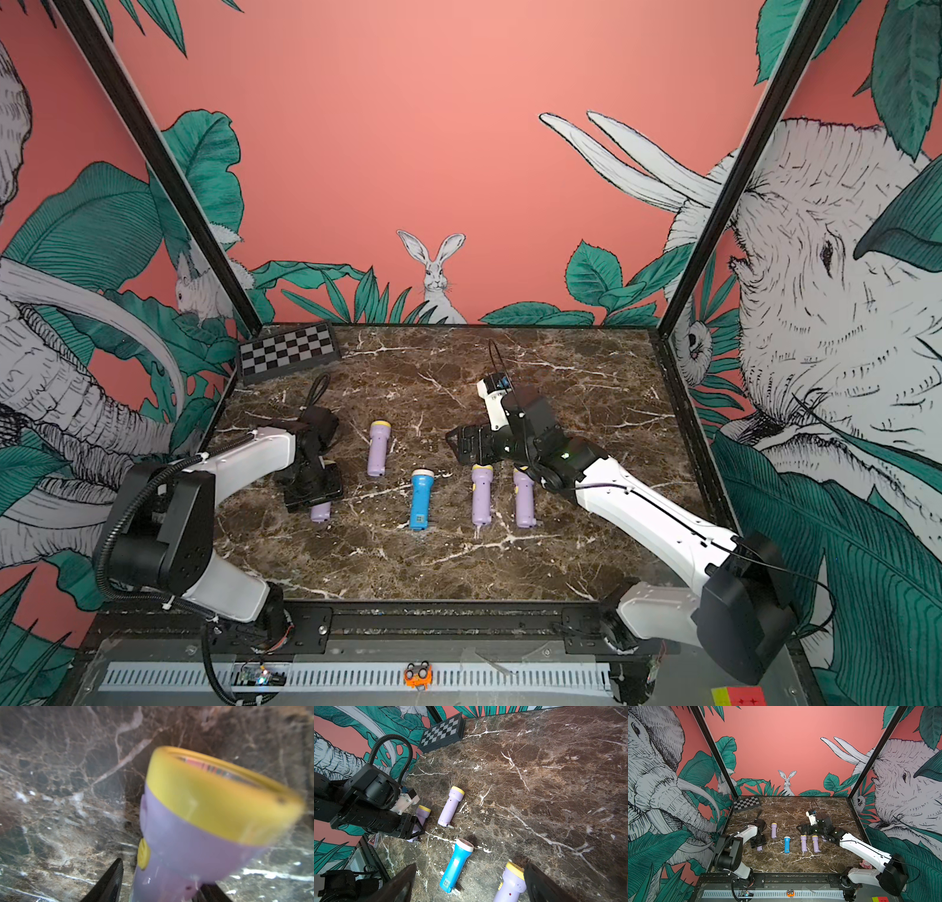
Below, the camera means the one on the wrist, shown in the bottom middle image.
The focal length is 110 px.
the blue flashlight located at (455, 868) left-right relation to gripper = left
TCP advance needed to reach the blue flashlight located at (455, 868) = 11 centimeters
